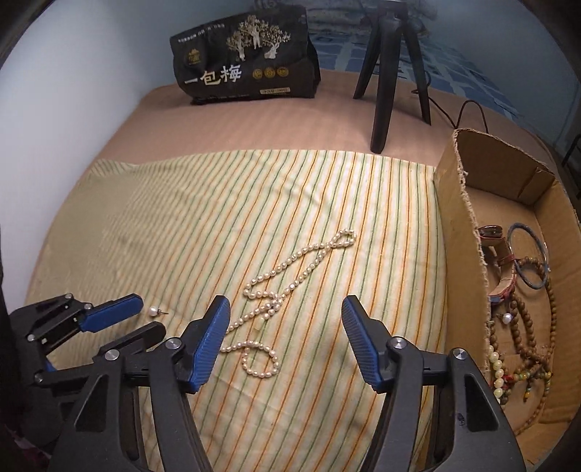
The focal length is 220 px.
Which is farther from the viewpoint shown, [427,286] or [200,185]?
[200,185]

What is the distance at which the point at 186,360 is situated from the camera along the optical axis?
66 mm

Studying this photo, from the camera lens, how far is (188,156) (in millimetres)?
244

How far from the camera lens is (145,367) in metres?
0.061

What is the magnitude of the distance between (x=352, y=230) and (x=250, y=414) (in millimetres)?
153

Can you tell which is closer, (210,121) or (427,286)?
(427,286)

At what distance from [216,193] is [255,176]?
0.041 metres

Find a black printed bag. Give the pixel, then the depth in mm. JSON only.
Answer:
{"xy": [247, 62], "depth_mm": 247}

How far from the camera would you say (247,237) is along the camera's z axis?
178 mm

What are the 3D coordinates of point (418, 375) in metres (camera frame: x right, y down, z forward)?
(0.043, 0.044, 0.054)

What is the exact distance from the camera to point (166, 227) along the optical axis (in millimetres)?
199

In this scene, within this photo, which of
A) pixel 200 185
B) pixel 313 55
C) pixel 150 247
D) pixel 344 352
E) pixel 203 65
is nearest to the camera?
pixel 344 352

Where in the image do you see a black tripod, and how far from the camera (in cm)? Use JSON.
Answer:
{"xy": [385, 80], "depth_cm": 16.6}

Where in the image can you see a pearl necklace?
[287, 291]

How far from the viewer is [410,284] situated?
0.457ft

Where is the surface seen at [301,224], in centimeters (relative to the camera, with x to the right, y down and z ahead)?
(1.2, -1.3, 17.6)

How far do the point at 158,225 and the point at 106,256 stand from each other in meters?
0.084

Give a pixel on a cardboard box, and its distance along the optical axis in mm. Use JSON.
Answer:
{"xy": [465, 232], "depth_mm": 100}

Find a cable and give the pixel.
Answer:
(460,112)

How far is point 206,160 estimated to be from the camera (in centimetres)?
23.4

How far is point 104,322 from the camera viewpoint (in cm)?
11.9

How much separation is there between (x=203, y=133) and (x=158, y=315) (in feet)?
0.800
